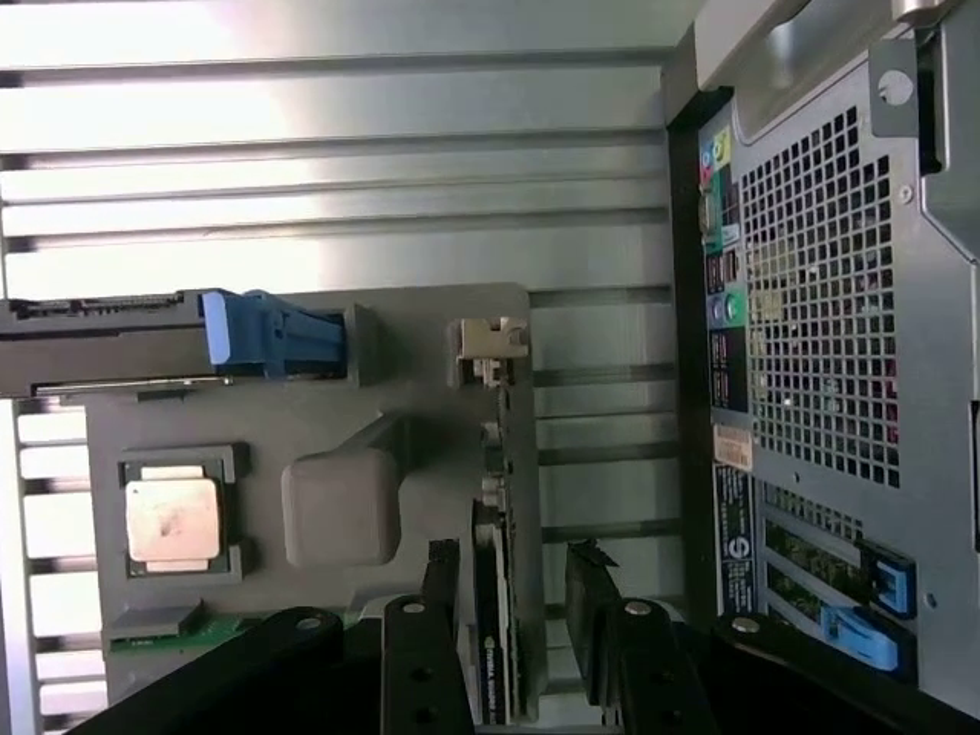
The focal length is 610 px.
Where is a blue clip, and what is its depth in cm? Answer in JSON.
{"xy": [253, 328], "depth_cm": 14.5}
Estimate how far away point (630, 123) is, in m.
0.302
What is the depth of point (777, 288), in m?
0.224
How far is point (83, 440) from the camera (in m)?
0.298
